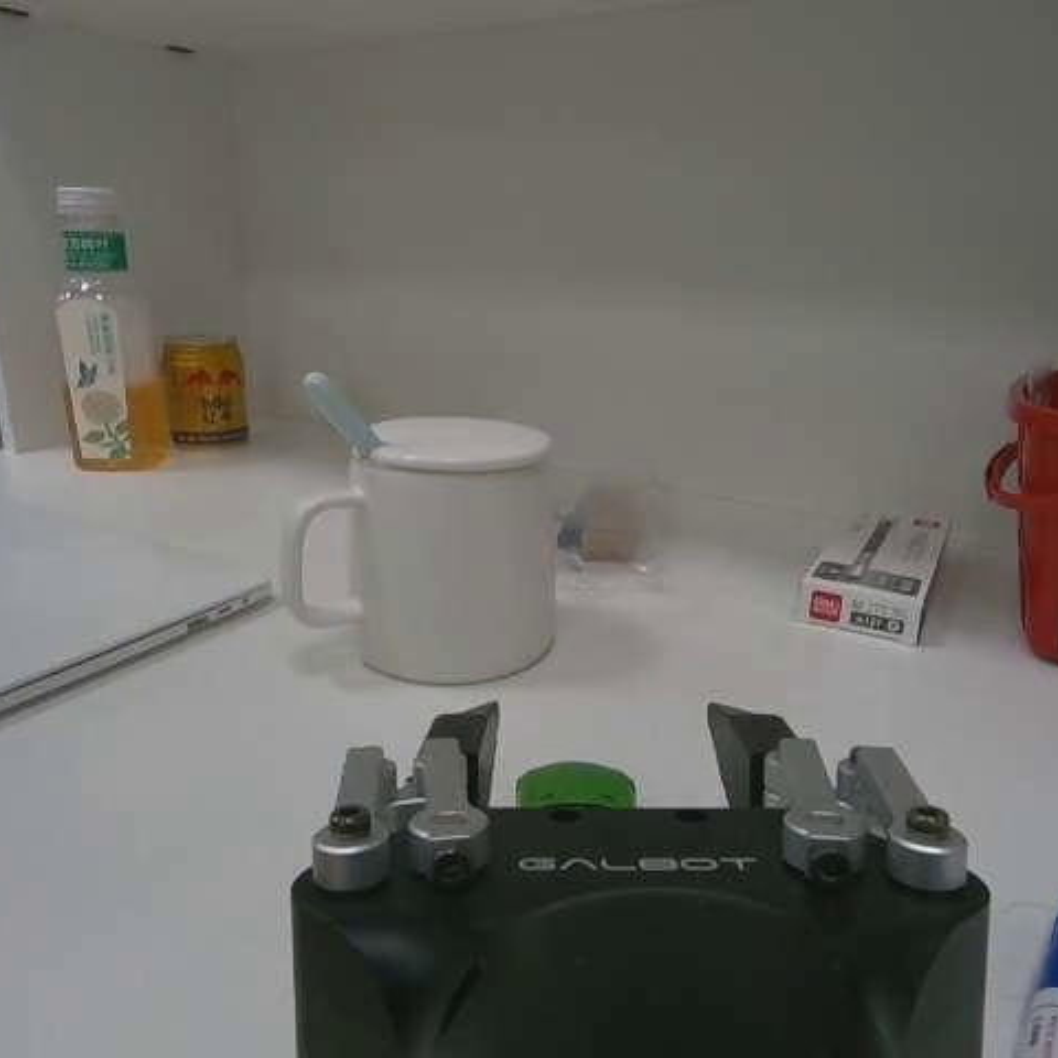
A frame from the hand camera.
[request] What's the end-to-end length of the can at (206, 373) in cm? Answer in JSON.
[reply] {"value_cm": 8.8}
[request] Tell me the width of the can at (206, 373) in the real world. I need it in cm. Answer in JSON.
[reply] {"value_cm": 5.8}
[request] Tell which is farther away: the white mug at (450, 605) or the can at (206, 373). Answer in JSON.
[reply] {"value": "can"}
